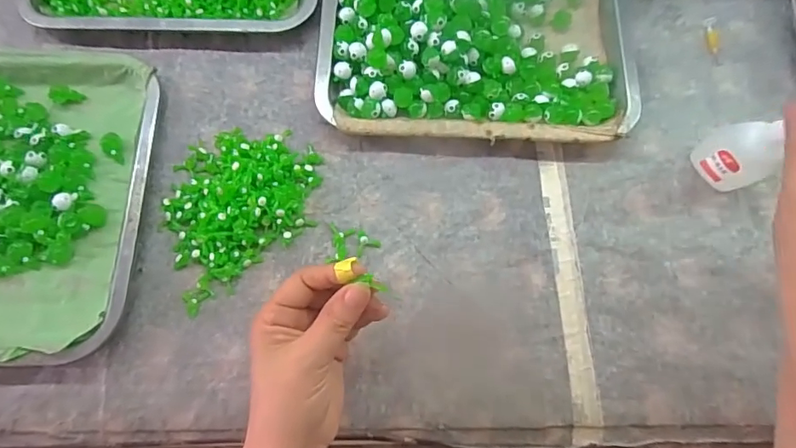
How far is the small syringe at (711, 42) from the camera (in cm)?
42.7
